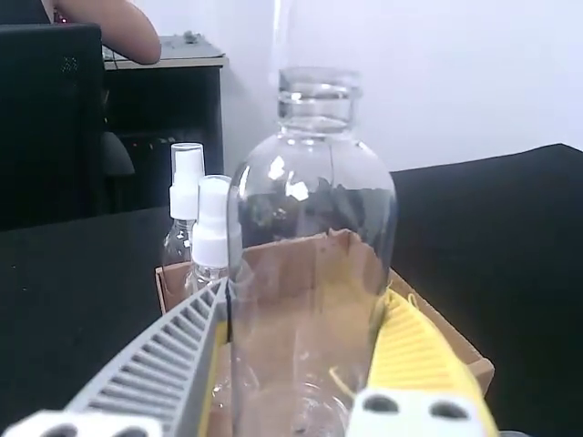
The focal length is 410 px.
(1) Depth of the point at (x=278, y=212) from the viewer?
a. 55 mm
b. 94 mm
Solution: b. 94 mm
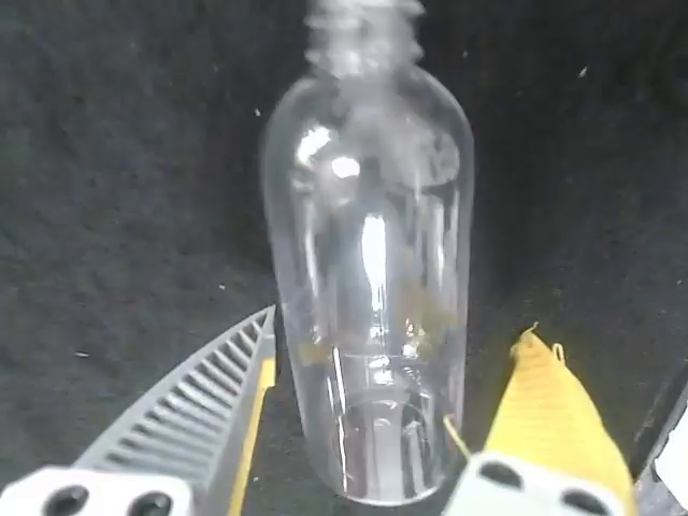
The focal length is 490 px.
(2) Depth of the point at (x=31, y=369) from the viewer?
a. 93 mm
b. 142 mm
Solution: b. 142 mm
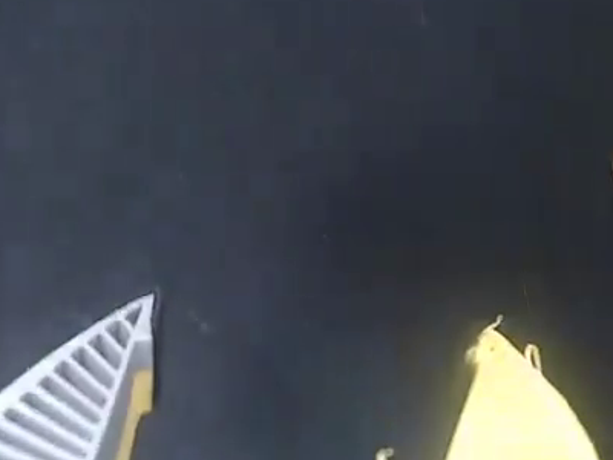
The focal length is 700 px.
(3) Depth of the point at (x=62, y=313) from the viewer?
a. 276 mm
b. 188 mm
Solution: b. 188 mm
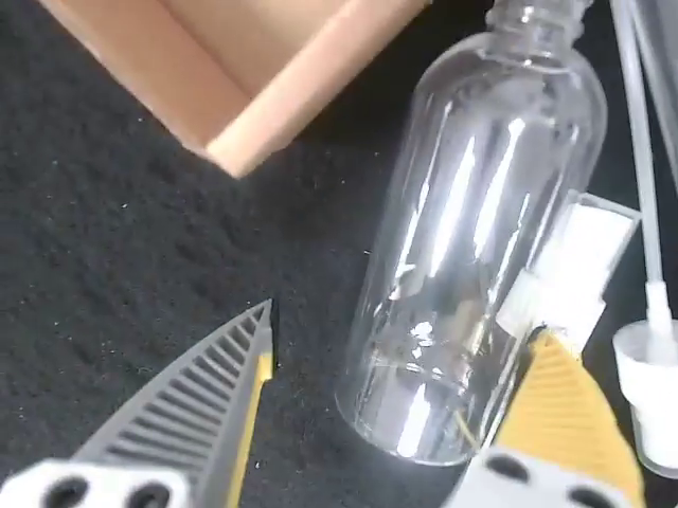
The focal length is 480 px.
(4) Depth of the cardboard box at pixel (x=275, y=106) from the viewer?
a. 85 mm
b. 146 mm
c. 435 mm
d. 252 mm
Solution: a. 85 mm
